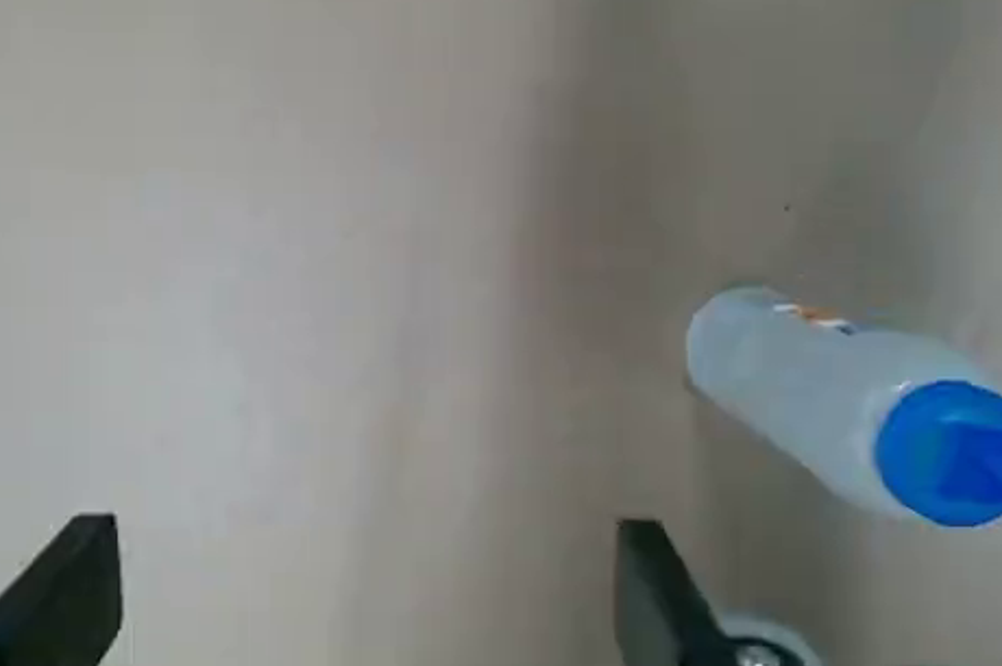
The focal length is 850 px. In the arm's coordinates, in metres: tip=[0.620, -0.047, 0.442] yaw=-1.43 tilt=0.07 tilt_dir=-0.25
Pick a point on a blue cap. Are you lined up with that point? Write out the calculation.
Blue cap: pixel (963, 453)
Spot straight below the gripper: (400, 289)
Gap right in the image ≈ 0.240 m
Gap up in the image ≈ -0.047 m
Image right, in the arm's axes = (cos(yaw), sin(yaw)) = (cos(-1.43), sin(-1.43)) = (0.140, -0.990)
Image up, in the arm's axes = (-sin(yaw), cos(yaw)) = (0.990, 0.140)
Move = gap right · image right + gap up · image up = 0.240 · (0.140, -0.990) + (-0.047) · (0.990, 0.140) = (-0.013, -0.244) m
Target = tip + move = (0.620, -0.047) + (-0.013, -0.244) = (0.607, -0.291) m
Distance to move = √((-0.013)² + (-0.244)²) = 0.244 m
Lined up (within 0.02 m)? 0.244 ≥ 0.02, so no
